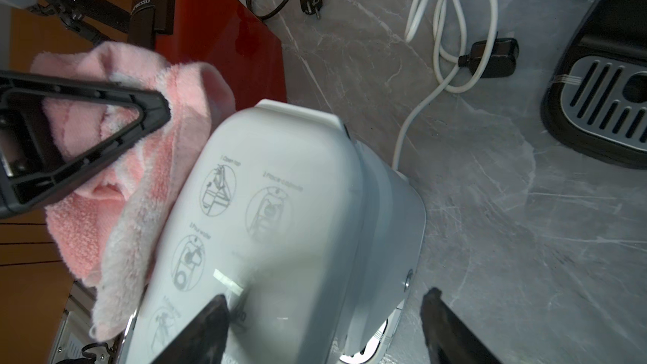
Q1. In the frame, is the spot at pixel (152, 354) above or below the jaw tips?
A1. below

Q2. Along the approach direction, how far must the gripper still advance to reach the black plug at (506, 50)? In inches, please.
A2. 9.1 inches

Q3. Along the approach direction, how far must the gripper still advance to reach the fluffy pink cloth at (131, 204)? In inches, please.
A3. 1.6 inches

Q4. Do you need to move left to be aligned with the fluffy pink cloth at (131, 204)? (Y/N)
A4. Y

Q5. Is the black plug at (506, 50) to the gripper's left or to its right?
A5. right

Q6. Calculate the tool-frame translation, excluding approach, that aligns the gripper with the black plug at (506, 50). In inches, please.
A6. 7.5 inches right, then 2.7 inches up

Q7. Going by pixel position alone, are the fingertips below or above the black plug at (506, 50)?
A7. below

